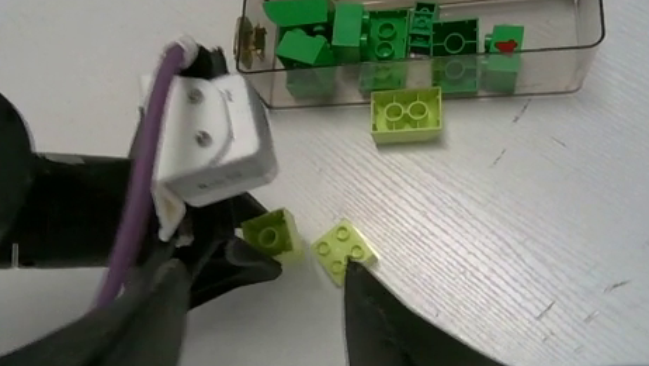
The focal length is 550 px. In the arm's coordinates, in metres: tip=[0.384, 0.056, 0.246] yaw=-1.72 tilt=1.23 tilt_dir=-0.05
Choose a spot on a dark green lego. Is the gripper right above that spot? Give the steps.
Dark green lego: at (351, 17)
Spot straight below the gripper: (373, 347)
Gap right in the image: about 0.003 m
Gap up in the image: about 0.216 m
Image right, in the arm's axes = (cos(yaw), sin(yaw)) = (cos(-1.72), sin(-1.72)) = (-0.149, -0.989)
Image up, in the arm's axes = (-sin(yaw), cos(yaw)) = (0.989, -0.149)
Move = gap right * image right + gap up * image up = 0.003 * (-0.149, -0.989) + 0.216 * (0.989, -0.149) = (0.213, -0.035) m
New position = tip + move = (0.384, 0.056) + (0.213, -0.035) = (0.597, 0.021) m
Distance to move = sqrt(0.213^2 + (-0.035)^2) = 0.216 m
Lined up (within 0.02 m)? 0.216 >= 0.02, so no
